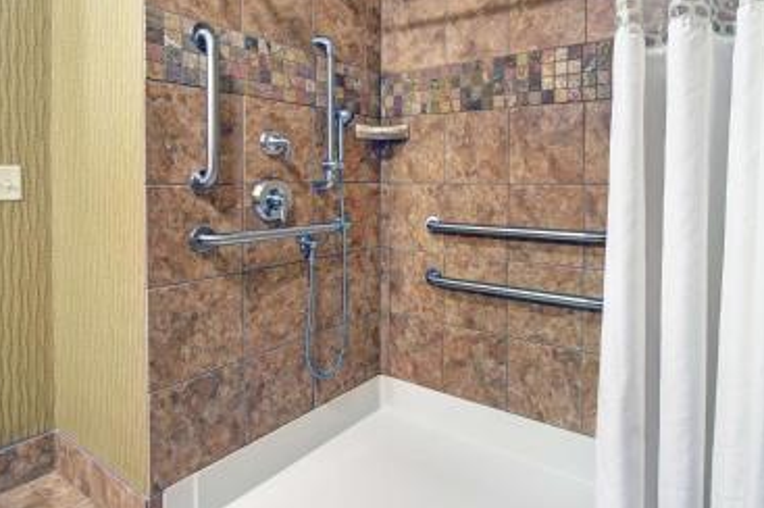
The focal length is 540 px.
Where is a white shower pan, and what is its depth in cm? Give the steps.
Pixel: (390, 494)
Opposite edges: (165, 506), (590, 486)
Apparent size = sqrt((590 - 165)**2 + (506 - 486)**2) = 425 px
Real size ~ 105.0 cm
Depth = focal length * real size / apparent size = 540 * 105.0 / 425 = 133.4 cm
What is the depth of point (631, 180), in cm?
91.8
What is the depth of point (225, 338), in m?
1.288
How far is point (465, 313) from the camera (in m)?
1.581
